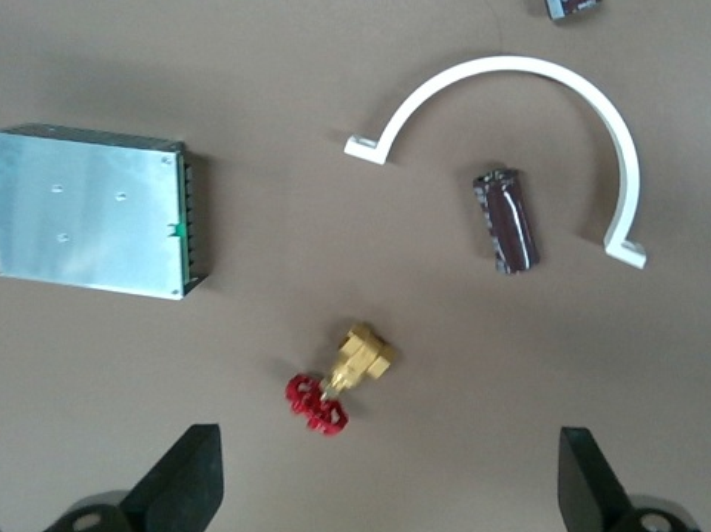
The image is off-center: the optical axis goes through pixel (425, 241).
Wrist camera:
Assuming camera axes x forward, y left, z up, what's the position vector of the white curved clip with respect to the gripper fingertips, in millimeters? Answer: [180, 29, 119]
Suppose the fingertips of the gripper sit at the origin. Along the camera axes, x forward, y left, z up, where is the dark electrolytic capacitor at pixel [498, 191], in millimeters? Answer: [180, -54, 92]
